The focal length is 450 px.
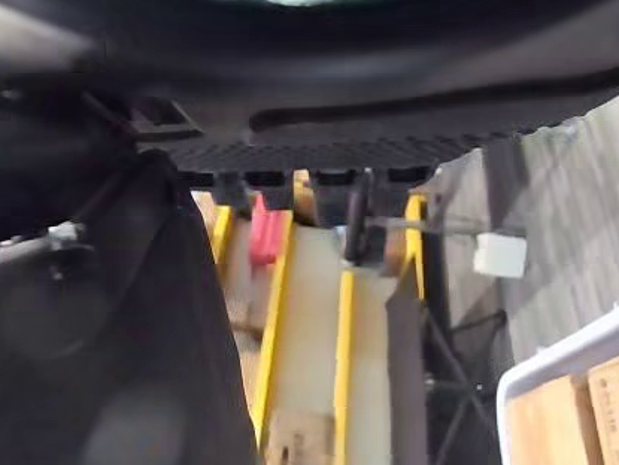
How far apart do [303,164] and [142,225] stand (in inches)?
1.52

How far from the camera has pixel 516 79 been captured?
5.5 cm

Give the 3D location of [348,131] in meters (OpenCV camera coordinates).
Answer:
(0.005, -0.014, 0.064)

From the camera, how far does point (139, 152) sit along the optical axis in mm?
64

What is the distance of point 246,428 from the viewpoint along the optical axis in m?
0.084

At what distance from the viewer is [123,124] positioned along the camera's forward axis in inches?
2.32

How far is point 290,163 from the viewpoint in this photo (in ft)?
0.289

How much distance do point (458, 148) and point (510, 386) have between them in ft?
1.599

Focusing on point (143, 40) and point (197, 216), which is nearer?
point (143, 40)

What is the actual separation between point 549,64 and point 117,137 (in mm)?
53

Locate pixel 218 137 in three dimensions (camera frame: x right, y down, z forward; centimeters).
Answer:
(-1.3, -1.3, 6.2)

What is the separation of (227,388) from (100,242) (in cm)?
3.7

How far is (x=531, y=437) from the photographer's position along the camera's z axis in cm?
43.6

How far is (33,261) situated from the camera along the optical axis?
0.048 metres

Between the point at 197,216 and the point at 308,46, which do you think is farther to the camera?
the point at 197,216

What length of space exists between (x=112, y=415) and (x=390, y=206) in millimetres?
82

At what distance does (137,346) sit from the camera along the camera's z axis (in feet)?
0.189

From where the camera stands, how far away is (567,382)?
0.406m

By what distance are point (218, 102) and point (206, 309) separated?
34mm

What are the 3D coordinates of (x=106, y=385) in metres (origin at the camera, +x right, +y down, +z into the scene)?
(-0.026, 0.020, 0.055)

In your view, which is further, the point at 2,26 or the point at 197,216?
the point at 197,216
